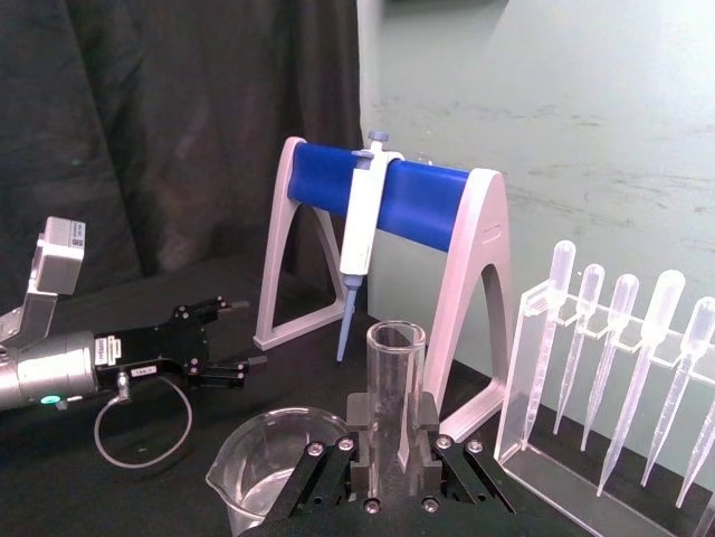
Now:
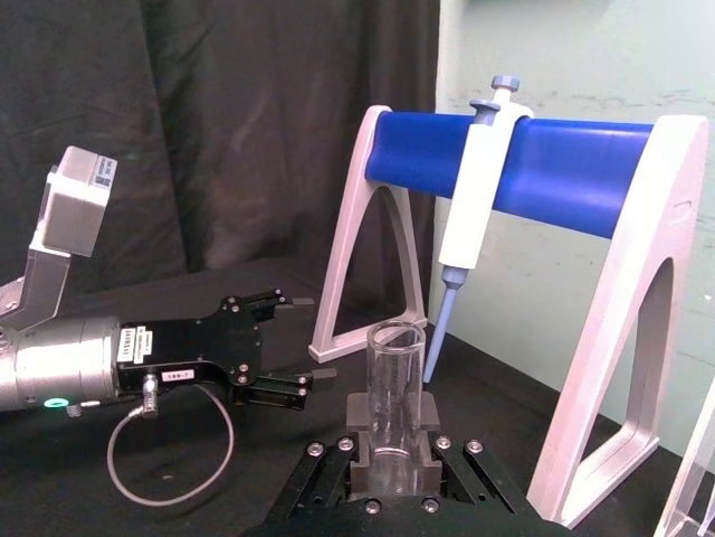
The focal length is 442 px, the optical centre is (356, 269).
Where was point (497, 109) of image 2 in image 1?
[371, 157]
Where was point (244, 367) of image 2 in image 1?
[194, 361]
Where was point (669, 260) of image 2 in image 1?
[491, 265]
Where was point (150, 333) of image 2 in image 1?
[118, 341]
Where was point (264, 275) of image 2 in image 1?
[213, 274]
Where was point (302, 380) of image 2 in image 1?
[240, 367]
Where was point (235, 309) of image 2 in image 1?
[185, 315]
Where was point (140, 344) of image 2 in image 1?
[111, 349]
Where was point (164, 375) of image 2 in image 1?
[133, 372]
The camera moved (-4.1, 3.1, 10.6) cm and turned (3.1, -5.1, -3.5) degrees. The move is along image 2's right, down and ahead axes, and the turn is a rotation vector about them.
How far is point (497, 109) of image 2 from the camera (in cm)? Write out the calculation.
Match in image 1: (371, 157)
Lens distortion: small
Without the rotation = (371, 157) rotated by (-3.1, 5.1, 3.5) degrees = (416, 184)
Disparity in x = 416 - 497 = -81 px
Pixels from centre = 416 - 356 = 60 px
Depth = (focal length · move right - pixels from centre · move ahead) / disparity = (442 · (-4.1) - 60 · 10.6) / (-81) = (-1812.2 - 636) / (-81) = -2448.2 / (-81) = 30.2 cm
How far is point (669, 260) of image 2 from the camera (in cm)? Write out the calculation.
Match in image 1: (491, 265)
Lens distortion: small
Without the rotation = (491, 265) rotated by (-3.1, 5.1, 3.5) degrees = (535, 299)
Disparity in x = 535 - 669 = -134 px
Pixels from centre = 535 - 356 = 179 px
Depth = (focal length · move right - pixels from centre · move ahead) / disparity = (442 · (-4.1) - 179 · 10.6) / (-134) = (-1812.2 - 1897.4) / (-134) = -3709.6 / (-134) = 27.7 cm
